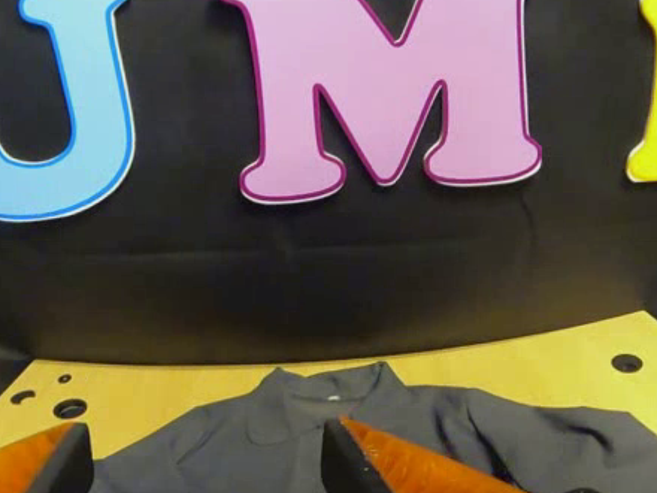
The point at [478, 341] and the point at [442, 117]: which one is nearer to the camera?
The point at [442, 117]

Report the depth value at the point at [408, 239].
Approx. 56.9 centimetres

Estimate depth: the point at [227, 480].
Approx. 45.8 centimetres

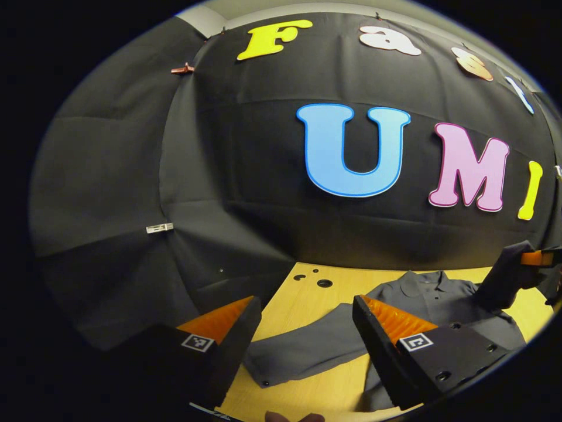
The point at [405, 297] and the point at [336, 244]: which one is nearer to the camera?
The point at [405, 297]

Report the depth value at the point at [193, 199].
Approx. 59.3 centimetres

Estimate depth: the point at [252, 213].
Approx. 63.3 centimetres

